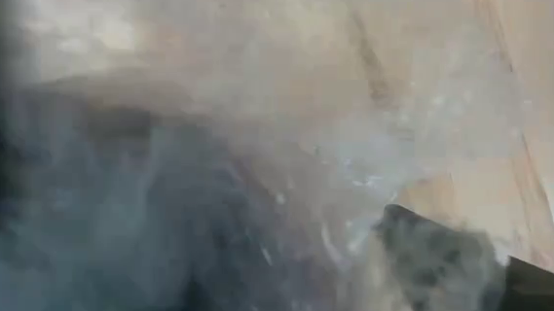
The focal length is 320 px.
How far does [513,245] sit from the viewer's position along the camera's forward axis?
0.470ft

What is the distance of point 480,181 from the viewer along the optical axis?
142mm

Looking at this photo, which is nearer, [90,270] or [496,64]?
[90,270]

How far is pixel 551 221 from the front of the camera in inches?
5.71

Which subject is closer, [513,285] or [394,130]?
[513,285]

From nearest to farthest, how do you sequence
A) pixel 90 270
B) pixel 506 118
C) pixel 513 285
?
pixel 513 285 < pixel 90 270 < pixel 506 118

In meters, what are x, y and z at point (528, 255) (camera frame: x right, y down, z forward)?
(0.116, 0.046, 0.143)

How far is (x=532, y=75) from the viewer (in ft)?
0.485

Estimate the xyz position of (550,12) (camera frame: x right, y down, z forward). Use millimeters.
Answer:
(129, -68, 150)

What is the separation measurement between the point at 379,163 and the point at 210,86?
0.241 feet

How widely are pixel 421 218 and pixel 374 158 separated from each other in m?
0.035

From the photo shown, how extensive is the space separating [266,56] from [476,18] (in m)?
0.103

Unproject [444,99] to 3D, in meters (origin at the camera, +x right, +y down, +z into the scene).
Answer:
(0.071, -0.024, 0.134)

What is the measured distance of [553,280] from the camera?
58mm

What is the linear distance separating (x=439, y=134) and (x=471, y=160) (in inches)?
0.85

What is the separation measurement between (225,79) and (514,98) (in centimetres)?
13.3

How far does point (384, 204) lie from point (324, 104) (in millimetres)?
47

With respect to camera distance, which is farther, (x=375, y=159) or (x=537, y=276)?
(x=375, y=159)

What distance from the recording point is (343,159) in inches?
4.92

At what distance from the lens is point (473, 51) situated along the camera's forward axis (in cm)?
14.5

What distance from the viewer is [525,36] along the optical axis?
14.9 cm

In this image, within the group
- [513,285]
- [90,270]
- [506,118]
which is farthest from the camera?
[506,118]

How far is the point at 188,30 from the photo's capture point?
0.122 m
